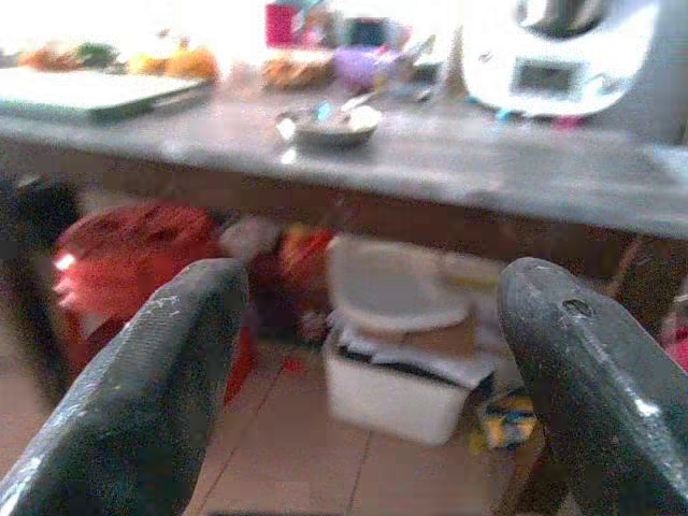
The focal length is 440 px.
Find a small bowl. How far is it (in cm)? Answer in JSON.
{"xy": [316, 133], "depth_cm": 51.6}
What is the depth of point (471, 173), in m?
0.489
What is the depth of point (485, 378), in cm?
90.7
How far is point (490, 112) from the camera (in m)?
0.782
